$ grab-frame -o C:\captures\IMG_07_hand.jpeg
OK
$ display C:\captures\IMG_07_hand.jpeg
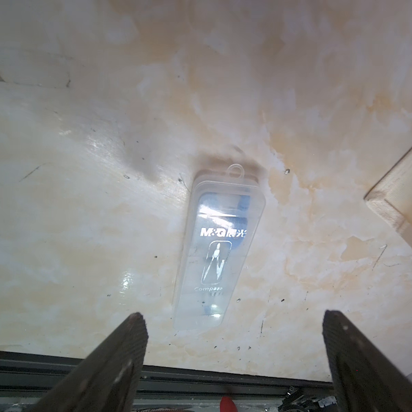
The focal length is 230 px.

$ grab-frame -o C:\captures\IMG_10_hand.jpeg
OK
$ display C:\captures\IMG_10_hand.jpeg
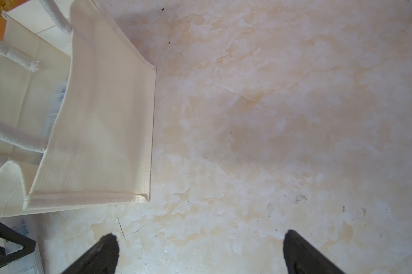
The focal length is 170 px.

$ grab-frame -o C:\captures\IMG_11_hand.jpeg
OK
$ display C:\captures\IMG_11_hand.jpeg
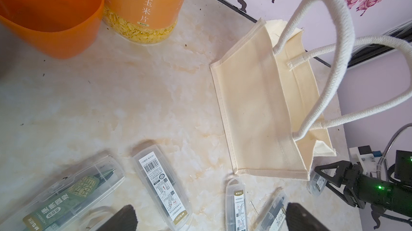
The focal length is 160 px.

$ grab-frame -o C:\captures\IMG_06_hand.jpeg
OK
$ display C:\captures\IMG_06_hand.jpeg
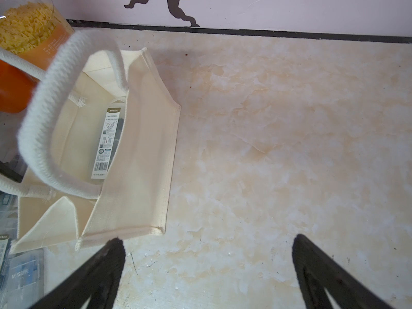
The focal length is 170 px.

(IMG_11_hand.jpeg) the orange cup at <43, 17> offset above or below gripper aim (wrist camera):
Up: 11.1 cm.
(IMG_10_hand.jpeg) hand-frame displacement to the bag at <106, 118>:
Left: 12.0 cm, then up: 2.4 cm, then forward: 14.1 cm.
